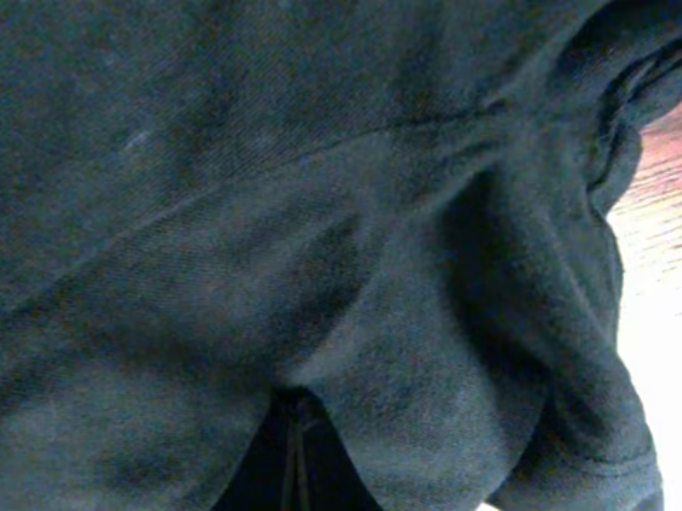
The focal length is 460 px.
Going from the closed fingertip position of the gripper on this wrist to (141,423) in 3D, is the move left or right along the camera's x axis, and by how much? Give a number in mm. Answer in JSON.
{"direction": "left", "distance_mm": 29}

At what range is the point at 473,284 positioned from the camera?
0.10m

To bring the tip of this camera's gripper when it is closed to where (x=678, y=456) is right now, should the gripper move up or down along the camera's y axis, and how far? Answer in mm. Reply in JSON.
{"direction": "down", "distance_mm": 24}

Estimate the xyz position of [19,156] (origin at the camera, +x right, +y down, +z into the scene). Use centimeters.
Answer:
(-5.0, -1.5, 6.7)

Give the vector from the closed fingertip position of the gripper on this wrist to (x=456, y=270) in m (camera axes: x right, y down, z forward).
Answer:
(0.033, -0.031, 0.002)

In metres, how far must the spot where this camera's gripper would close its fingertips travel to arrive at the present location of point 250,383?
0.01

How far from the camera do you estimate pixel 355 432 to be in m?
0.10

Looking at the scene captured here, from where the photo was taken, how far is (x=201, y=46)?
0.07 meters

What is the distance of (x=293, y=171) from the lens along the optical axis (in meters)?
0.08

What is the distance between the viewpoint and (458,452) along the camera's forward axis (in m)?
0.10

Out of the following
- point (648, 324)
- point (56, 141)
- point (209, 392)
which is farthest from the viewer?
point (648, 324)

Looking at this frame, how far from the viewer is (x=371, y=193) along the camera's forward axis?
8.6cm

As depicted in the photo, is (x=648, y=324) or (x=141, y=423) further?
(x=648, y=324)

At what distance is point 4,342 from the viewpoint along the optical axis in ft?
0.24

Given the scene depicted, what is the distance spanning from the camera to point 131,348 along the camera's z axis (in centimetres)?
8.2

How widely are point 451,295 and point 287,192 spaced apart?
41 millimetres

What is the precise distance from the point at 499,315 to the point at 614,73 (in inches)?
2.01

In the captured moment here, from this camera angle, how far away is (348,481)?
61 mm

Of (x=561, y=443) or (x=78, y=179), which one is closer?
(x=78, y=179)

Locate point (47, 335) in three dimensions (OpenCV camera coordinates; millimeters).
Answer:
(-51, 14, 76)

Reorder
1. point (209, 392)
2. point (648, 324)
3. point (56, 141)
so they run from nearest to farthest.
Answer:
point (56, 141) < point (209, 392) < point (648, 324)

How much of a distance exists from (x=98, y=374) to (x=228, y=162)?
45 millimetres

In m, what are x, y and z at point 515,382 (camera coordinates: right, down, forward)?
(0.037, 0.027, 0.103)

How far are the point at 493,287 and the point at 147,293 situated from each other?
67 mm

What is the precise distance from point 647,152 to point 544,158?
0.03 meters

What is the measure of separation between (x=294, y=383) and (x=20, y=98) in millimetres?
69

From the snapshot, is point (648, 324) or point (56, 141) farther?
point (648, 324)
